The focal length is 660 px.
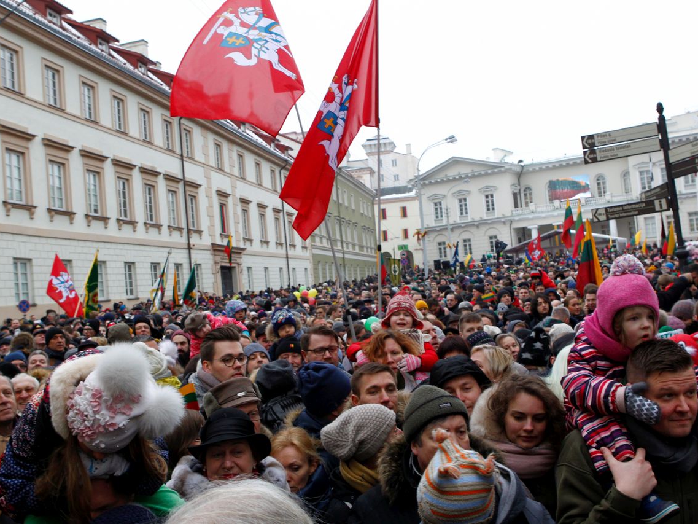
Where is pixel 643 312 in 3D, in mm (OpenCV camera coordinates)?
(1205, 208, 2669)

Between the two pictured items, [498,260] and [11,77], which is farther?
[498,260]

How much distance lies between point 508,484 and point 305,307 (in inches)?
643

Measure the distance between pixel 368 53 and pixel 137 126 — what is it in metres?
26.2

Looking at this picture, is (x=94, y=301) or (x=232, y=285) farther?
(x=232, y=285)

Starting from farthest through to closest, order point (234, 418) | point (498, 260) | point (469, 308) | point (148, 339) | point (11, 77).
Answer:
point (498, 260) > point (11, 77) > point (469, 308) > point (148, 339) > point (234, 418)

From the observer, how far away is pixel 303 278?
5238cm

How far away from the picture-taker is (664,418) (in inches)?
93.9

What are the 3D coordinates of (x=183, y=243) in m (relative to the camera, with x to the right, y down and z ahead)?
(-8.57, -0.95, 33.98)

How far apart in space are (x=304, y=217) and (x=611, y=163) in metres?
77.0

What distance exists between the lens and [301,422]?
13.8ft

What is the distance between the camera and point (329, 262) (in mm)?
60080

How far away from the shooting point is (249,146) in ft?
146

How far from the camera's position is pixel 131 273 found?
95.8 feet

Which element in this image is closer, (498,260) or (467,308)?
(467,308)

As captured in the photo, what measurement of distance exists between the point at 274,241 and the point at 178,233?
1413 cm

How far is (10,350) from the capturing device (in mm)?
9505

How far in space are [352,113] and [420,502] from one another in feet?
18.3

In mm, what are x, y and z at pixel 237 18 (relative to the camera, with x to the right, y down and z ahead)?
(-1339, -2915, 7872)

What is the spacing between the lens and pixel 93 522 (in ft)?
7.14

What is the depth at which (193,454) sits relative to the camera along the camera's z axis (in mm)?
3329

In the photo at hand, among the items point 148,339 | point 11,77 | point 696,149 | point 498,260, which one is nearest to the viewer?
point 148,339

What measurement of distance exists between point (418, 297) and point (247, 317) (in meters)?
4.80
